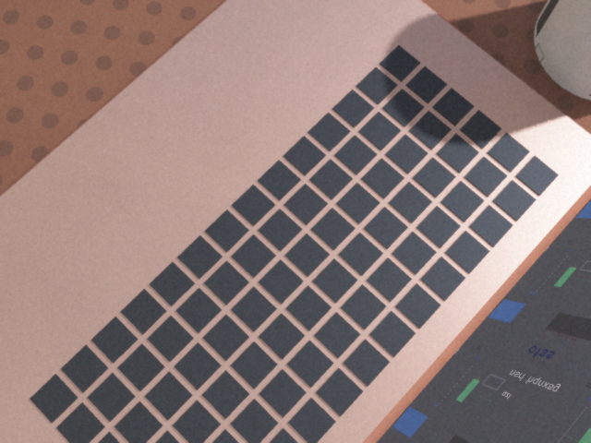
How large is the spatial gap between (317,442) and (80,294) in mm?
135

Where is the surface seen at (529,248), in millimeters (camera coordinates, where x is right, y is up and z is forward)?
(118, -14, 351)

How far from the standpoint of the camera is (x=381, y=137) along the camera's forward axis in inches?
14.46

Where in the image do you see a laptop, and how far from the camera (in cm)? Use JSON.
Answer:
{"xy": [305, 245], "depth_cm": 34.9}

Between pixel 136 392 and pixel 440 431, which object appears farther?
pixel 136 392

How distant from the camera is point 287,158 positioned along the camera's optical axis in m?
0.363

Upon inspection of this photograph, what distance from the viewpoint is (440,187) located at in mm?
359

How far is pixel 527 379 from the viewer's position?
277mm

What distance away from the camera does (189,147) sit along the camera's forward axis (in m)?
0.366

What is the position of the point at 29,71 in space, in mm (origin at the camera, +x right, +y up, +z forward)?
(-150, 85, 392)

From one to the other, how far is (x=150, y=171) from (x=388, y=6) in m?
0.162

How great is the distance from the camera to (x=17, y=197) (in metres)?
0.357

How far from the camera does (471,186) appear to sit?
1.182 ft

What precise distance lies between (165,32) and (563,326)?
26.5 cm

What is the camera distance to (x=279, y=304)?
1.119ft

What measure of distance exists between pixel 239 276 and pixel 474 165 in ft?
0.444

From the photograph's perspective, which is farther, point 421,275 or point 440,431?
point 421,275
